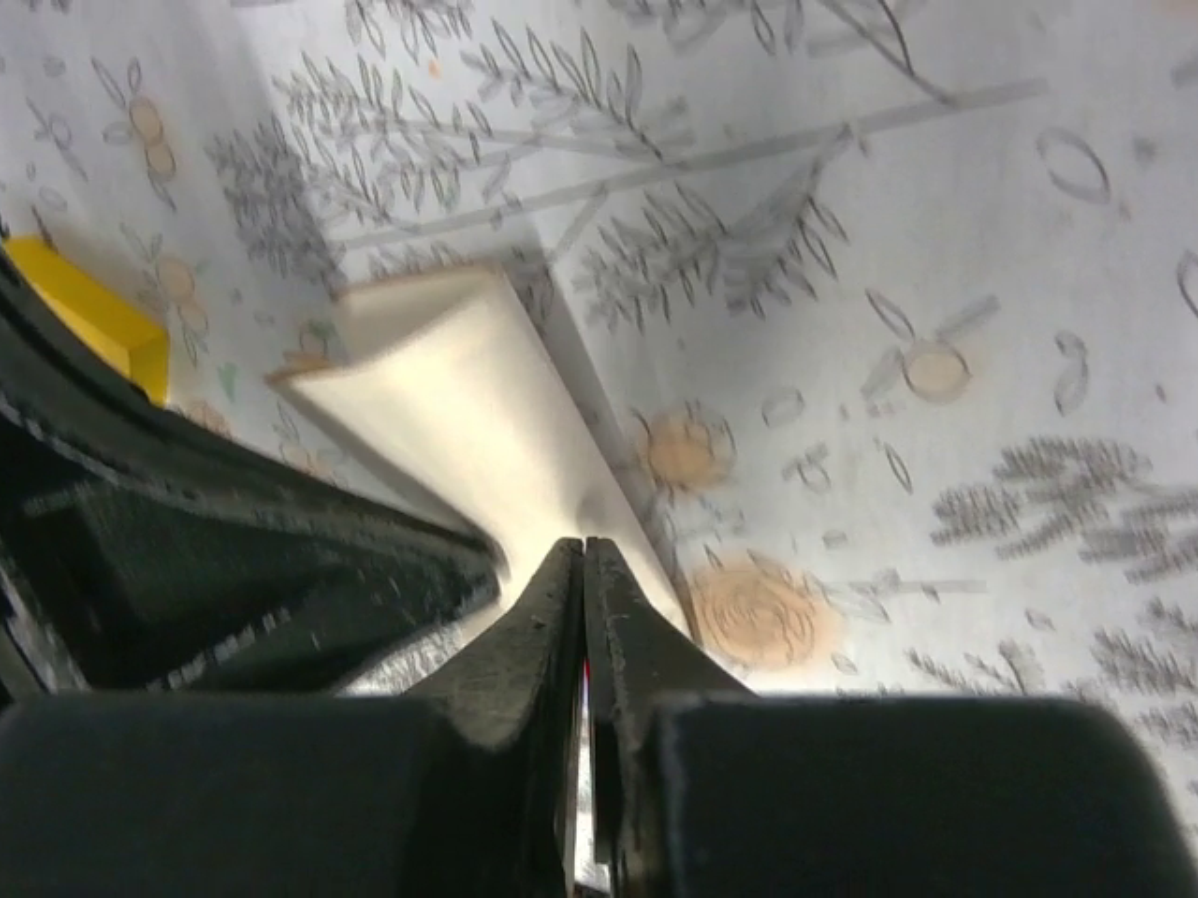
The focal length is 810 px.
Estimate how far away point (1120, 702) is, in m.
0.14
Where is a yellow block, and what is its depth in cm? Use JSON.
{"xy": [122, 335], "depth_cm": 20.2}
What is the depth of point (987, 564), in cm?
13.7
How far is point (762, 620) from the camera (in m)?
0.17
